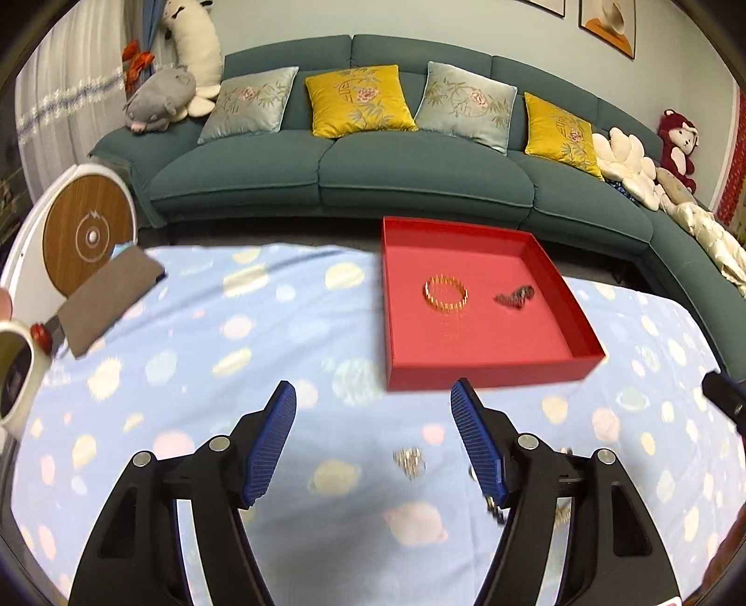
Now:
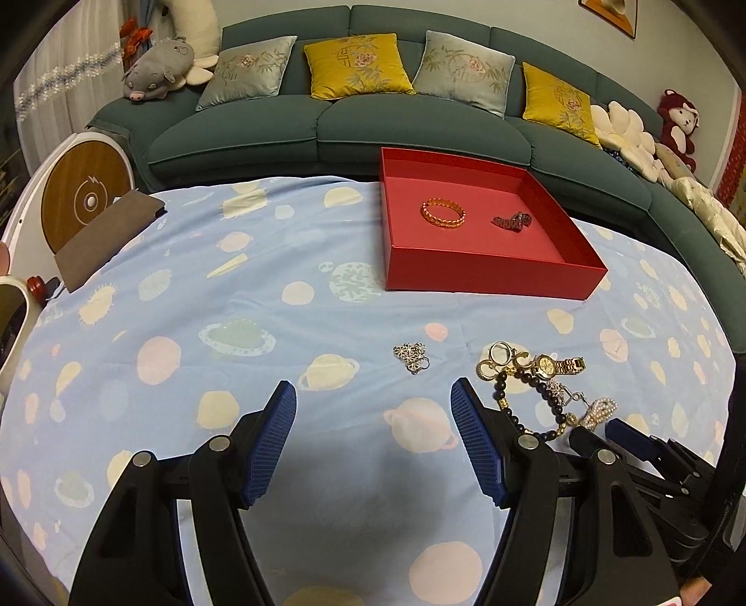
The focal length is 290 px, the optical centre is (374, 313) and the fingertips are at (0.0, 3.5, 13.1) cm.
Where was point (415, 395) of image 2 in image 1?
[412, 498]
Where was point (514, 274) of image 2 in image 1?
[512, 375]
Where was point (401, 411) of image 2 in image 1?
[399, 512]
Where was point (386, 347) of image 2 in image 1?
[386, 453]
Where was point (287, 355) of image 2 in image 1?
[294, 460]
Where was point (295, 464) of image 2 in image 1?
[308, 548]
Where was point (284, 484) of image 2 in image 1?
[299, 562]
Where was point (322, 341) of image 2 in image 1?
[327, 446]
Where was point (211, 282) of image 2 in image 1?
[217, 381]
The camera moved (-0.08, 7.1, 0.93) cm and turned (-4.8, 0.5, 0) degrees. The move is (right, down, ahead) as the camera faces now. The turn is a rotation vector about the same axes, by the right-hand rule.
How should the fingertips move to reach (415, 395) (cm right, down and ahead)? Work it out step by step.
Match in image 1: (412, 498)
Lens distortion: too large to triangulate
Depth ≈ 19.7 cm
Right of the camera ≈ 2.9 cm
Down from the camera ≈ 5.8 cm
Offset = (right, down, depth) − fingertips = (2.9, 5.8, 19.7) − (0.0, 3.5, 13.1) = (2.9, 2.3, 6.6) cm
Between the fingers? no
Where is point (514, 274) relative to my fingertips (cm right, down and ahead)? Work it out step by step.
Match in image 1: (512, 375)
Lens distortion: too large to triangulate
Depth ≈ 23.8 cm
Right of the camera ≈ 12.6 cm
Down from the camera ≈ -3.5 cm
Offset = (right, down, depth) − fingertips = (12.6, -3.5, 23.8) − (0.0, 3.5, 13.1) = (12.6, -7.0, 10.7) cm
Between the fingers? no
